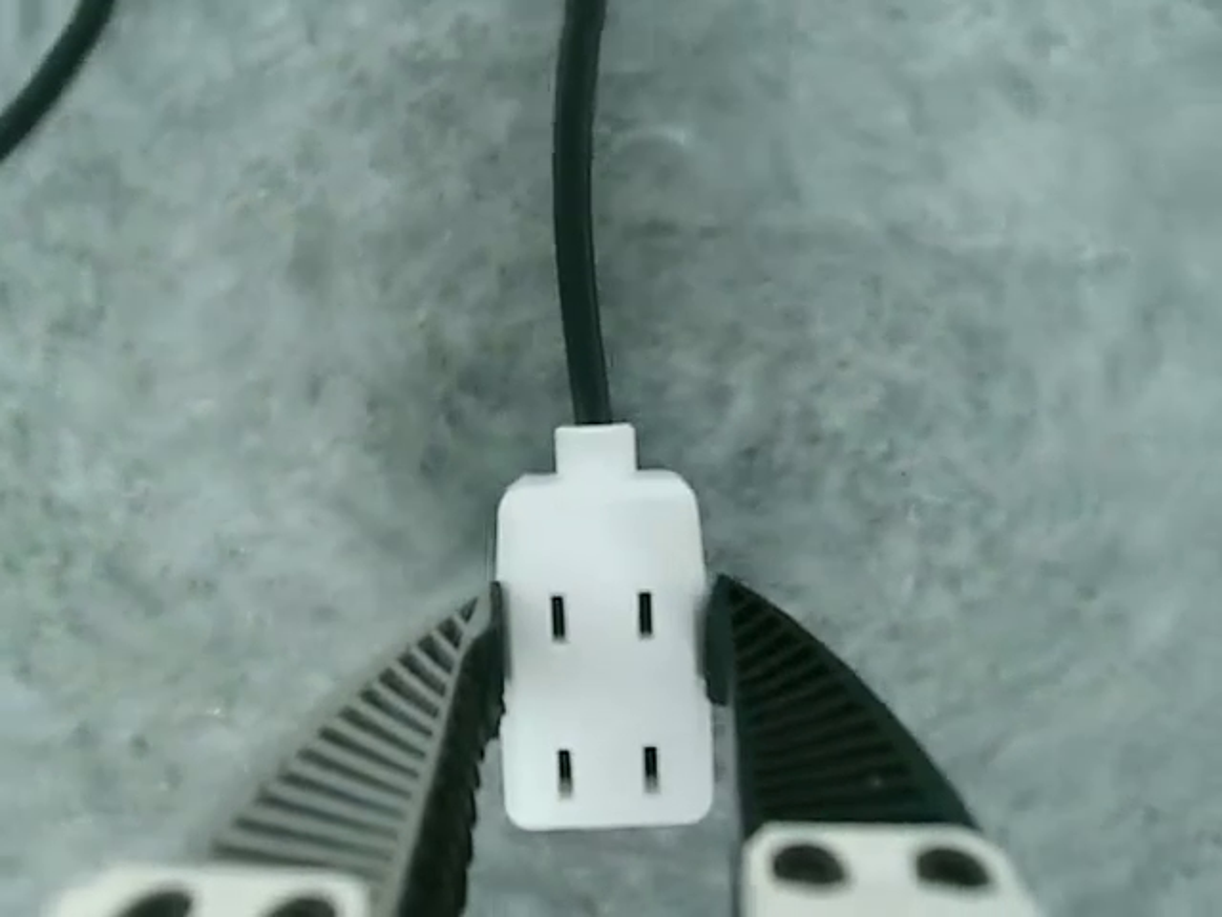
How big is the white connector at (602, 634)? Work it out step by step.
Real span ≈ 5.5 cm
Endpoints: (595, 427), (609, 826)
Apparent span = √((609 - 595)² + (826 - 427)²) = 399 px
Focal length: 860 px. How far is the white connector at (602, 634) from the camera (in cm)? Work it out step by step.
Depth = focal length × real span / apparent span = 860 × 5.5 / 399 = 11.9 cm
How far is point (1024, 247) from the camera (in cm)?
12.8
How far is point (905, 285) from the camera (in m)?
0.13
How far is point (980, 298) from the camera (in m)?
0.13
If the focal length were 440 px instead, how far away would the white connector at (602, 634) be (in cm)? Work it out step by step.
Depth = focal length × real span / apparent span = 440 × 5.5 / 399 = 6.1 cm
